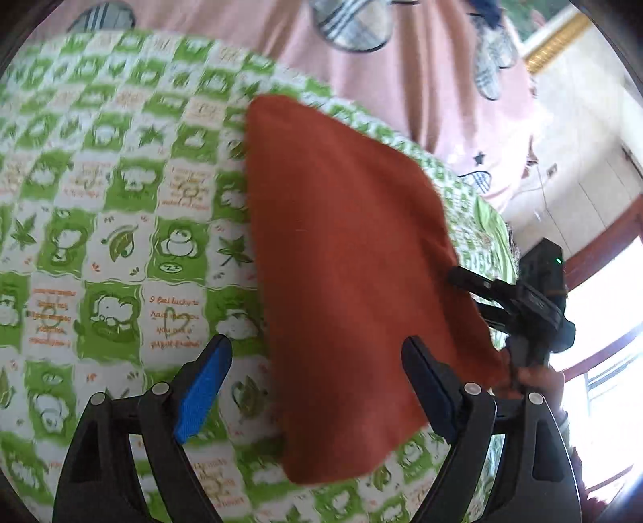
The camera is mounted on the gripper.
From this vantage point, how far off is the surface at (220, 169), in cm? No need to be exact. Close to 15 cm.
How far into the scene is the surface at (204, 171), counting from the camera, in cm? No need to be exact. Somewhere near 14 cm.
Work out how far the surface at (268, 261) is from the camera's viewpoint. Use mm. Roughly 131 mm.
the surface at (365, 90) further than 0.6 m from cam no
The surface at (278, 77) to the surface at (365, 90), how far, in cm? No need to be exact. About 12 cm apart.
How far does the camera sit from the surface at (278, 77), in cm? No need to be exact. The surface at (278, 77) sits about 19 cm away.
